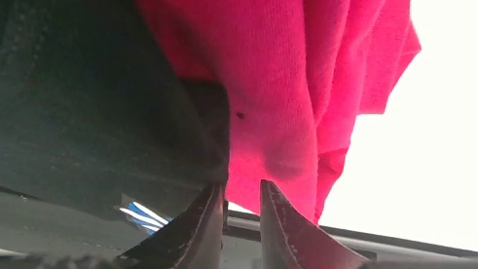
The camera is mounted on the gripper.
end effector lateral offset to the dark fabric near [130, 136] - 3 cm left
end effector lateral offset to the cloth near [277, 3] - 1 cm right
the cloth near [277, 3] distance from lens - 9 cm
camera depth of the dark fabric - 12 cm
